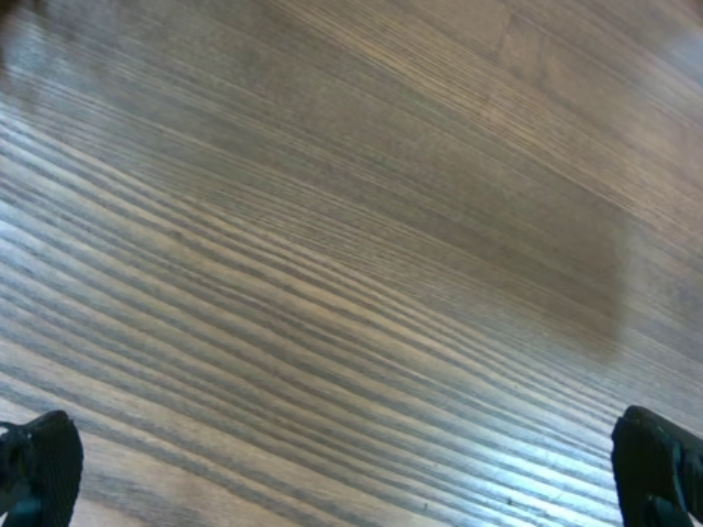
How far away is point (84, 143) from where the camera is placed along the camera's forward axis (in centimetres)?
21.4

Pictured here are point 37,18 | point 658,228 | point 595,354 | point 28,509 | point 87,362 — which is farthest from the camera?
point 658,228

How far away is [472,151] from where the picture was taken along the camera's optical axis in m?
0.293

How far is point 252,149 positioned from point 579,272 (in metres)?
0.206

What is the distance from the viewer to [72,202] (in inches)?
8.15

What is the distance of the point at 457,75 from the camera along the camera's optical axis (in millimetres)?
303

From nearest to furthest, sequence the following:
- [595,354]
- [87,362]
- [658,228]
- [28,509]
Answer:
[28,509] → [87,362] → [595,354] → [658,228]

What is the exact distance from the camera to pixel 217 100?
242 millimetres

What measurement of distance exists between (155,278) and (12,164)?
0.240 feet

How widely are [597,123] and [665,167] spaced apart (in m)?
0.067

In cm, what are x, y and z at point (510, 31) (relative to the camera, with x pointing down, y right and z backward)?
(-15.7, 10.8, -33.0)

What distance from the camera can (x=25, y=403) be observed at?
7.28 inches

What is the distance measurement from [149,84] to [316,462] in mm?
190

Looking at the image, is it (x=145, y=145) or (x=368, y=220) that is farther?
(x=368, y=220)

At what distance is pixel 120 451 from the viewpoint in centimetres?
19.1

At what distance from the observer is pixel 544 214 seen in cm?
30.1

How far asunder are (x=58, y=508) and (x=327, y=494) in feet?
0.503

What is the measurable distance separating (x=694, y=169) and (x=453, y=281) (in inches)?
9.61

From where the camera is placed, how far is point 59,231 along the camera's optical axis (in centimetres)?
20.3

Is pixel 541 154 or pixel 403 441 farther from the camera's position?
pixel 541 154

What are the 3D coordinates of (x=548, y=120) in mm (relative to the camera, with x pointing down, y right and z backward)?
(-94, 130, -322)

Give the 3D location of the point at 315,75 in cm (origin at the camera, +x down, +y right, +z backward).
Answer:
(-10.1, -2.0, -26.5)

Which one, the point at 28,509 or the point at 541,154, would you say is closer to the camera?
the point at 28,509
